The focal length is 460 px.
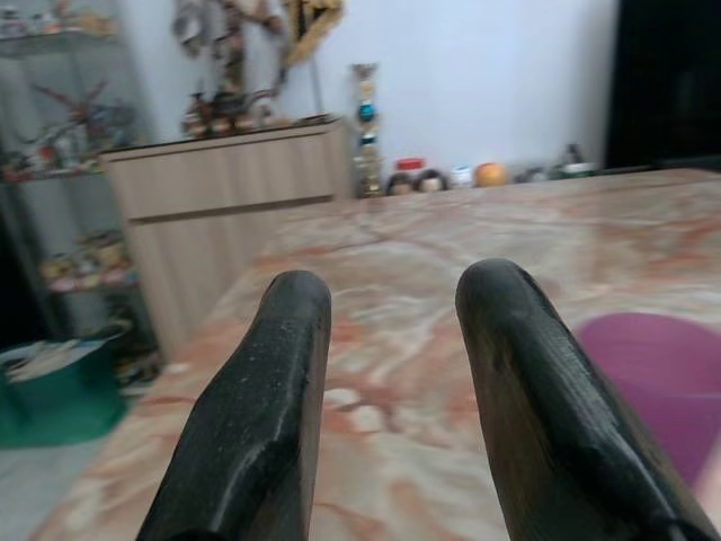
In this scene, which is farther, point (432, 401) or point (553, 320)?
point (432, 401)

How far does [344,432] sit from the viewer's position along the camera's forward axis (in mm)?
310

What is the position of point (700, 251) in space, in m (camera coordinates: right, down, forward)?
(0.395, -0.018, 0.533)

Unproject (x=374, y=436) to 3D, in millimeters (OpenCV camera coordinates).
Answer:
(7, 113, 302)

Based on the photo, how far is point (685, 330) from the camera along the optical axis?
23.2 centimetres

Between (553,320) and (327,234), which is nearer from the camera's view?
(553,320)

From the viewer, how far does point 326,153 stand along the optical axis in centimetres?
109.5

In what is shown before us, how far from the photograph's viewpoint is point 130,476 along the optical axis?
0.294m

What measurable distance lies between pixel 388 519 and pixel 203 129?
109.8 cm

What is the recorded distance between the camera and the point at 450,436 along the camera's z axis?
29.4 cm

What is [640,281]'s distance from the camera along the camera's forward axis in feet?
1.557

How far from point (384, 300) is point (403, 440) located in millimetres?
222

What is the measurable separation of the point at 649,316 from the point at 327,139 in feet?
3.062

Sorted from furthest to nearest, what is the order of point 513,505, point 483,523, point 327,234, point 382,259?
point 327,234 > point 382,259 > point 483,523 > point 513,505

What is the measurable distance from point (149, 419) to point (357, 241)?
1.439ft

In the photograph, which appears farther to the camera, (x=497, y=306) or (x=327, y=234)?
(x=327, y=234)

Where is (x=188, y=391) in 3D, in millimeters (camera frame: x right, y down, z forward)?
(-147, 104, 379)

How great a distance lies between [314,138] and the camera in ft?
3.548

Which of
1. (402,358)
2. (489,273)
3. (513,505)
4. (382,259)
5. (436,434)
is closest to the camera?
(513,505)

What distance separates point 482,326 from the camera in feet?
0.290

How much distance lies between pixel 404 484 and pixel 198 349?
0.265 meters

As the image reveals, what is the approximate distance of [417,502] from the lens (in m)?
0.249

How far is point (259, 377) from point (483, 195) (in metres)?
0.920
